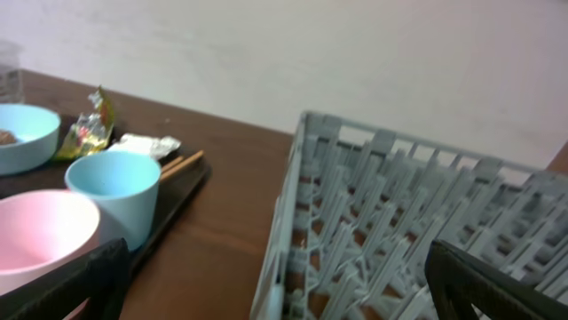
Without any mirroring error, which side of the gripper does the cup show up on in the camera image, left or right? left
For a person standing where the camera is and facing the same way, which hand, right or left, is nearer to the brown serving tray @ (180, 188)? left
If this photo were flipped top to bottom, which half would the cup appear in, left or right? left
